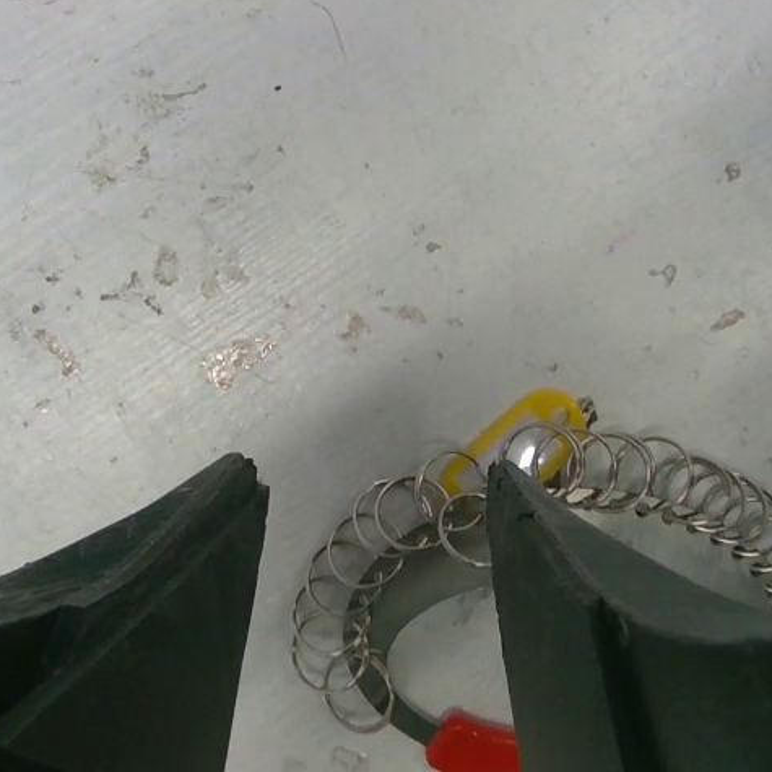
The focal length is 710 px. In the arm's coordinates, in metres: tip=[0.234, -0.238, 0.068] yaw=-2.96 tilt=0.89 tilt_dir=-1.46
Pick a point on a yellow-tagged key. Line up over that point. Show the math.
Yellow-tagged key: pixel (548, 405)
Spot straight below the gripper: (360, 449)
Error right in the picture ~ 0.055 m
Error up in the picture ~ 0.014 m
Picture right, in the arm's axes = (cos(yaw), sin(yaw)) = (cos(-2.96), sin(-2.96)) = (-0.984, -0.181)
Picture up, in the arm's axes = (-sin(yaw), cos(yaw)) = (0.181, -0.984)
Move = error right * picture right + error up * picture up = 0.055 * (-0.984, -0.181) + 0.014 * (0.181, -0.984) = (-0.052, -0.024) m
New position = tip + move = (0.234, -0.238) + (-0.052, -0.024) = (0.182, -0.262) m
Distance to move = sqrt((-0.052)**2 + (-0.024)**2) = 0.057 m
Lined up to begin with (within 0.02 m)? 0.057 >= 0.02, so no
